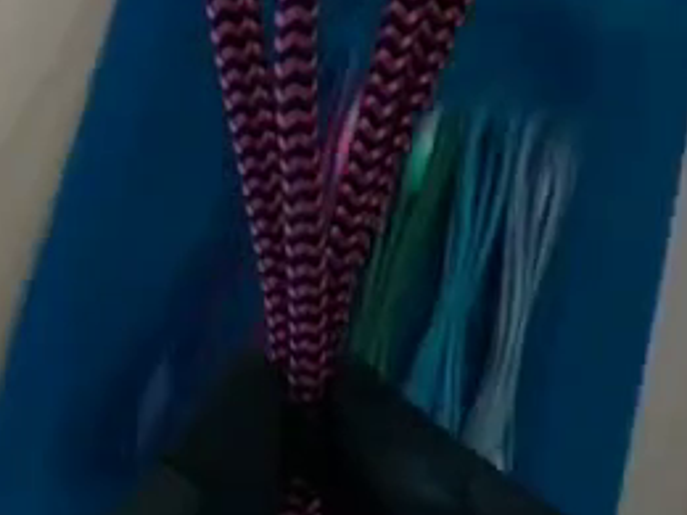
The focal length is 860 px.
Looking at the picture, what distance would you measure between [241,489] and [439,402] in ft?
0.804

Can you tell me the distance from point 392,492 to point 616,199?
26.5cm

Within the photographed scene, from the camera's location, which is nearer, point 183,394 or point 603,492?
point 603,492

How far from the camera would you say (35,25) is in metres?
0.320

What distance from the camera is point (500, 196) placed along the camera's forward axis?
1.077 feet

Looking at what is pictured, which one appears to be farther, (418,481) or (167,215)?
(167,215)

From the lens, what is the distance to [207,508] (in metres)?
0.066

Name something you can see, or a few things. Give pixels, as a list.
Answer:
- maroon cable (334,67)

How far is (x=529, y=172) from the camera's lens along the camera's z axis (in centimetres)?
33.5

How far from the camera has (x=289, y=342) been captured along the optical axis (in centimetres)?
9.9

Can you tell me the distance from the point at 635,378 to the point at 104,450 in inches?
6.96

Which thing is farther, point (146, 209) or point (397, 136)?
point (146, 209)

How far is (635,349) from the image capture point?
0.282 metres

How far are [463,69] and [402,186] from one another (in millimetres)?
61

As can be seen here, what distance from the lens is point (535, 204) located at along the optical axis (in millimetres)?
332

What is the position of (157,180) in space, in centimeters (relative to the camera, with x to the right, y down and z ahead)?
(-7.1, -2.9, 31.8)

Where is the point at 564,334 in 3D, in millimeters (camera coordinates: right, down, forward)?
(79, 28, 326)

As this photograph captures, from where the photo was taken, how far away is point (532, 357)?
1.058 ft
